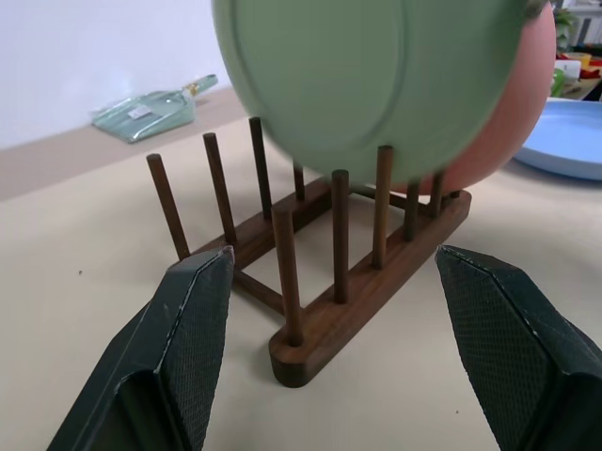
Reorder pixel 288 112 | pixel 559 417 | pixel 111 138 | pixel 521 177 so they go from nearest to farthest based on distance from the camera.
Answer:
pixel 559 417 < pixel 288 112 < pixel 521 177 < pixel 111 138

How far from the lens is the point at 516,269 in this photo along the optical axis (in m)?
0.077

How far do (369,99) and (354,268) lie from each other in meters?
0.099

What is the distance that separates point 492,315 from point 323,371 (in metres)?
0.128

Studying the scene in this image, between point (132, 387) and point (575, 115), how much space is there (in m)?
0.567

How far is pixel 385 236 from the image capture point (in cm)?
21.5

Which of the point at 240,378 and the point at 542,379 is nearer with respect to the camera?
the point at 542,379

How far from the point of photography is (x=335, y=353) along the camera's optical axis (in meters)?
0.195

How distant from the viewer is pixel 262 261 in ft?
0.889

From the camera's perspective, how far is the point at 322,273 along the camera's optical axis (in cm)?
25.3

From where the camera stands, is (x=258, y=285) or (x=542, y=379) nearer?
(x=542, y=379)

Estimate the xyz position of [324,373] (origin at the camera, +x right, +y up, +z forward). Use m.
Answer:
(0.012, -0.073, 0.186)

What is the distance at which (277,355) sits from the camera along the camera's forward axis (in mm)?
178

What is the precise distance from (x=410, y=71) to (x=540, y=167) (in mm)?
254

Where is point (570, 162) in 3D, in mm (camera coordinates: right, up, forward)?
(241, 59, 329)

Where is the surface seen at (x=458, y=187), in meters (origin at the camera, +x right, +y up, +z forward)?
(0.116, 0.030, 0.272)

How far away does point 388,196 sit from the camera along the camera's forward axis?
0.202m

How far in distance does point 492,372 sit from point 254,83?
0.235 metres

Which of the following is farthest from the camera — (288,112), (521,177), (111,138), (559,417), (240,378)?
(111,138)

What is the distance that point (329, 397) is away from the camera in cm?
17.4

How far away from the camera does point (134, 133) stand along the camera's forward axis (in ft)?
1.682

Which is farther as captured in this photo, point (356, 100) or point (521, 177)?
point (521, 177)

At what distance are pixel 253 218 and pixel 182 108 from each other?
347 mm
